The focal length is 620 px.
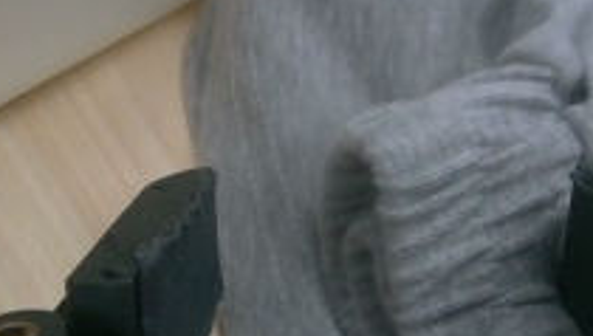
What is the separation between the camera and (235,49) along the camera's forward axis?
0.469 feet

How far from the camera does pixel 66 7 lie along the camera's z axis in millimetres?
140

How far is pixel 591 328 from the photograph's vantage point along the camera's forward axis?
8.7 centimetres

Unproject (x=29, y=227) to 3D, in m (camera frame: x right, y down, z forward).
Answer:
(-0.059, 0.013, 0.141)

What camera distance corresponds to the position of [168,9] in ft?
0.529

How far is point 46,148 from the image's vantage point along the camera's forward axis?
0.149 meters

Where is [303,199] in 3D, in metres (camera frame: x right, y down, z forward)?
(0.002, 0.006, 0.128)

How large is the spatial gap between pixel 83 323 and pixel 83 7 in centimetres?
9.4

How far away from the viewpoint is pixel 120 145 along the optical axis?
14.2 centimetres

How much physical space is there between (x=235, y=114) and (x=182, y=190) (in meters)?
0.048

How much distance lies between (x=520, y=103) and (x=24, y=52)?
108mm

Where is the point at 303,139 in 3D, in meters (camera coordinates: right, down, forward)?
(0.002, -0.006, 0.133)

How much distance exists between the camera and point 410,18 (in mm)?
145

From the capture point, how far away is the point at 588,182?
9.1 cm

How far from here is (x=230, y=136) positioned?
13.6 cm
